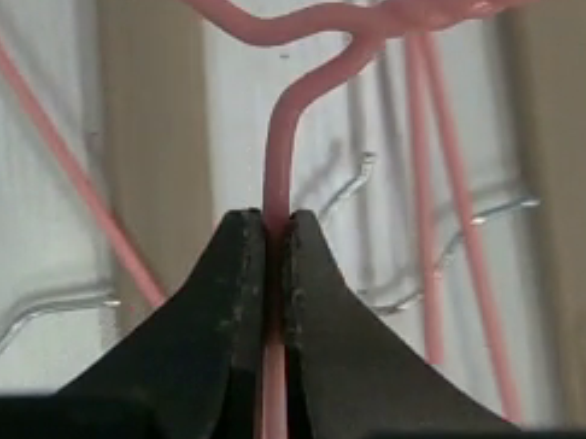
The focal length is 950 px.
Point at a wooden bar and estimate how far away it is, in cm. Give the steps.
Pixel: (150, 34)
Edges: (105, 129), (208, 123)
Span in pixels = √((208 - 105)² + (129 - 123)²) = 103 px
Actual span ≈ 2.8 cm
Depth = focal length · actual span / span in pixels = 950 · 2.8 / 103 = 25.8 cm
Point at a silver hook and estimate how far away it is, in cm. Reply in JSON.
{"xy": [88, 300], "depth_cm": 26.5}
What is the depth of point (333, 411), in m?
0.073
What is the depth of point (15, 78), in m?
0.249
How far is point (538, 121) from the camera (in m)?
0.290
